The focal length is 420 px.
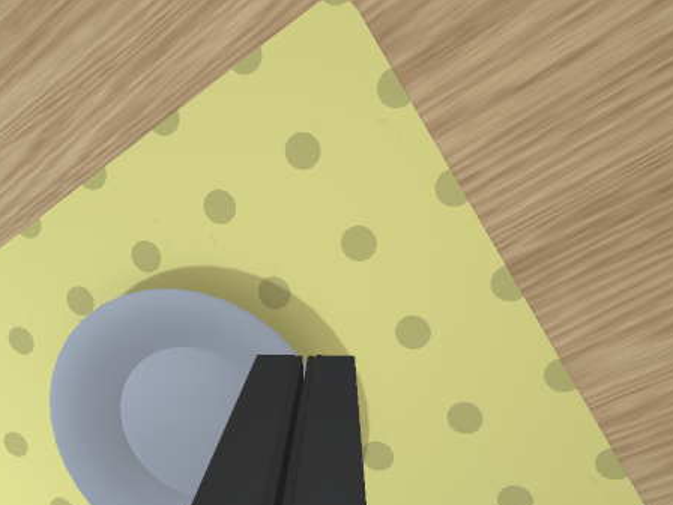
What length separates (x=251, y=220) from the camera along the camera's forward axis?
0.233m

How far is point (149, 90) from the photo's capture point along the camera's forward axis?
23.0 cm

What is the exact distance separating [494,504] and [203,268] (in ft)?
0.700

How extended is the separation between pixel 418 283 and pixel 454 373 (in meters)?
0.054

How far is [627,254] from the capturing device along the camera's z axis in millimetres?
200

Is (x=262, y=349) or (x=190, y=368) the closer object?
(x=262, y=349)

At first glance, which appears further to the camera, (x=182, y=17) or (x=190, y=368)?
(x=190, y=368)

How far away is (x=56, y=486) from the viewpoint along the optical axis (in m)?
0.300

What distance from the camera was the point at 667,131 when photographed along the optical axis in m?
0.187

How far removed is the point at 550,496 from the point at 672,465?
6.3 centimetres

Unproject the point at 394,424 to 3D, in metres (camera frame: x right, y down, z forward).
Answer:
(0.033, 0.098, 0.241)

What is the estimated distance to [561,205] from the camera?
202 mm

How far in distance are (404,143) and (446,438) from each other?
6.41 inches

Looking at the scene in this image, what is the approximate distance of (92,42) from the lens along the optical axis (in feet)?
0.758

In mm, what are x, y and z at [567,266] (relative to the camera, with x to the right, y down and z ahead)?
(114, 7, 207)

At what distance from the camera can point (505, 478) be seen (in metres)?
0.235
